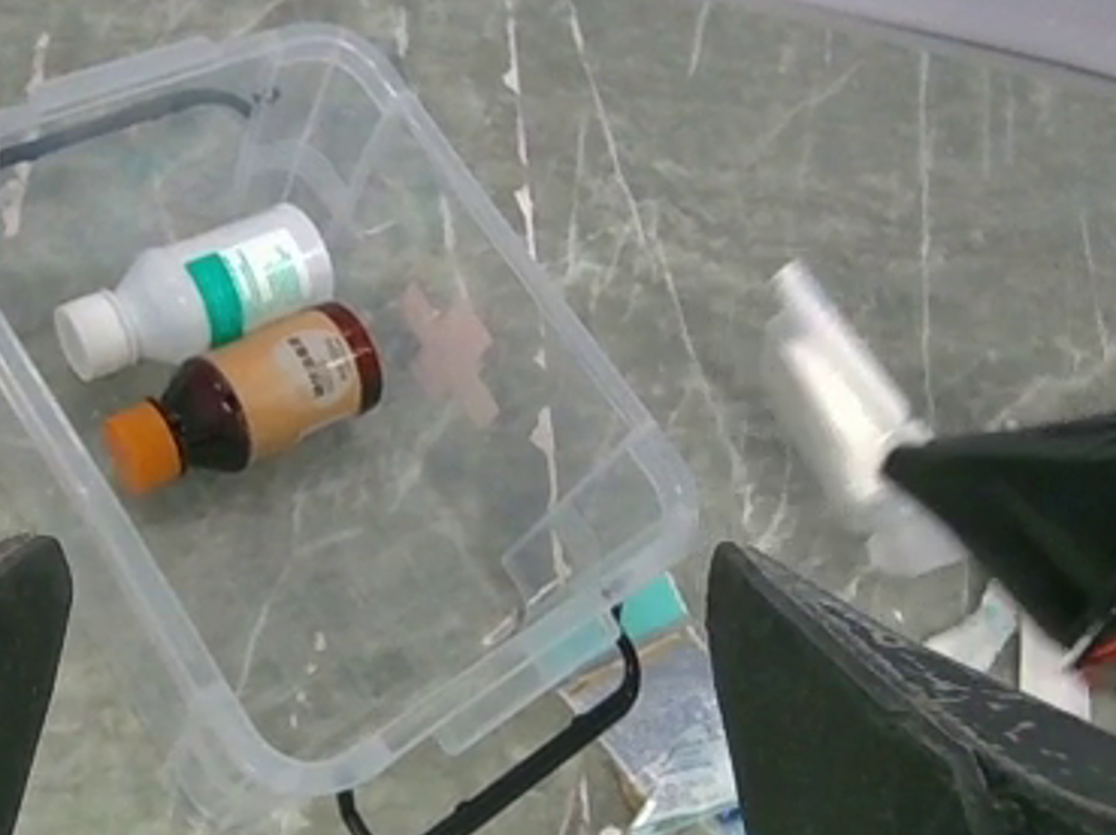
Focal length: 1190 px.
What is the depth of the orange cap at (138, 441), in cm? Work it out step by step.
Actual span ≈ 2.9 cm
Edge pixels: (126, 409), (156, 488)
Apparent span = √((156 − 126)² + (488 − 409)²) = 85 px
Depth = focal length × actual span / apparent span = 1190 × 2.9 / 85 = 40.6 cm
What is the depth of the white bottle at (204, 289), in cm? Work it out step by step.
Actual span ≈ 10.4 cm
Edge pixels: (61, 347), (322, 242)
Apparent span = √((322 − 61)² + (347 − 242)²) = 281 px
Depth = focal length × actual span / apparent span = 1190 × 10.4 / 281 = 44.0 cm
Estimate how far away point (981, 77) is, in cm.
71.7
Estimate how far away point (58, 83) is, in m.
0.357
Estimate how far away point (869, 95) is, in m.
0.675
